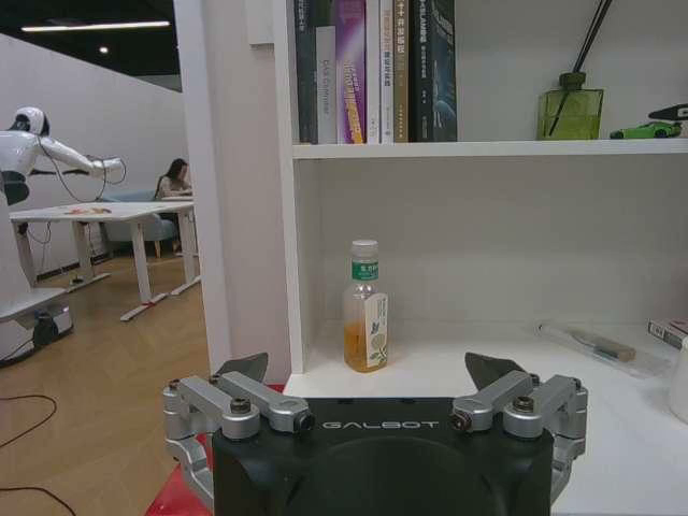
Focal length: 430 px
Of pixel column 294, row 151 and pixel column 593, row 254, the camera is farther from pixel column 593, row 254.
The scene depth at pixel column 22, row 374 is 2.3 meters.
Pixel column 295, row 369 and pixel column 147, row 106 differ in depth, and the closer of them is pixel column 295, row 369.
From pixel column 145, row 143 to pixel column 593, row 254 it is 5.6 meters.
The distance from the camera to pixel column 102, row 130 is 4.7 meters.
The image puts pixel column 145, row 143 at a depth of 5.3 meters.
